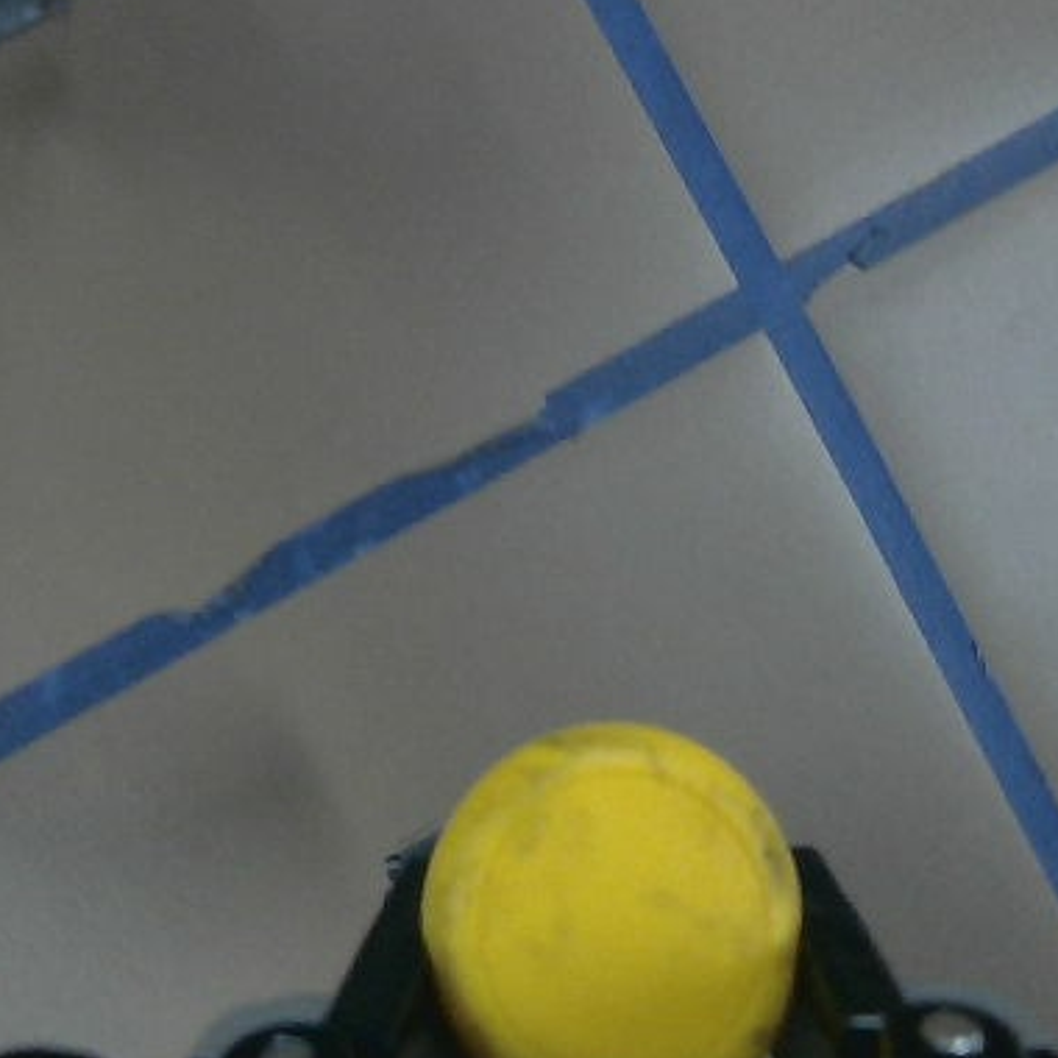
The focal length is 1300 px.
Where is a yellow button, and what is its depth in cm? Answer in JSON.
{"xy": [608, 909], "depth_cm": 12.9}
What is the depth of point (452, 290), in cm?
24.9
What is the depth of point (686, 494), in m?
0.259
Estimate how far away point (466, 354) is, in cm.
25.0
